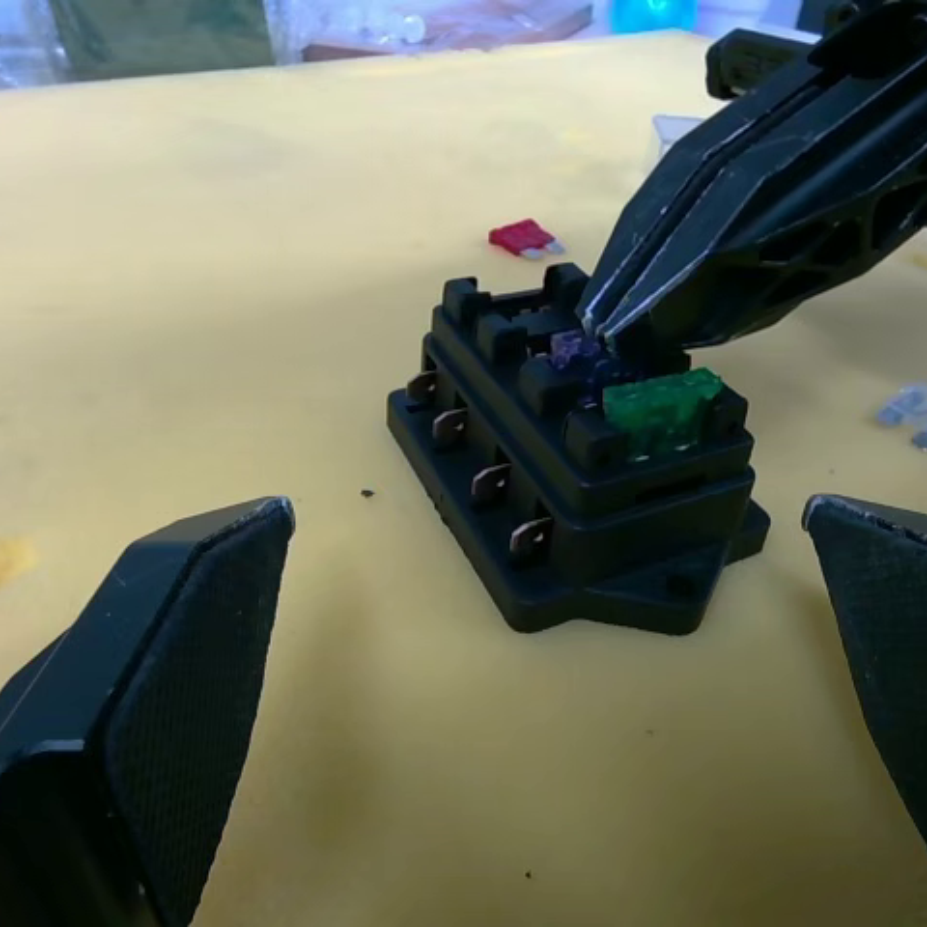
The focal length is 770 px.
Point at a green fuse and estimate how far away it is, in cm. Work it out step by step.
Pixel: (663, 406)
Opposite edges: (610, 424), (705, 405)
Size in the image = √((705 - 610)² + (424 - 405)²) = 97 px
Actual size ≈ 1.6 cm
Depth = focal length · actual size / size in the image = 770 · 1.6 / 97 = 12.7 cm
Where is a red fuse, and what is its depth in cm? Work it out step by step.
Pixel: (522, 236)
Opposite edges: (489, 238), (555, 238)
Size in the image = 555 - 489 = 66 px
Actual size ≈ 2.2 cm
Depth = focal length · actual size / size in the image = 770 · 2.2 / 66 = 25.7 cm
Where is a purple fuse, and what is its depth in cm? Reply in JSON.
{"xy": [578, 354], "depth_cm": 12.9}
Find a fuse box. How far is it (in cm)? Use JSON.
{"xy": [574, 460], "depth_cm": 12.2}
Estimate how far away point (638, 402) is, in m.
0.12
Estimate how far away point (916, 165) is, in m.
0.10
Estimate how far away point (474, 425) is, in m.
0.15
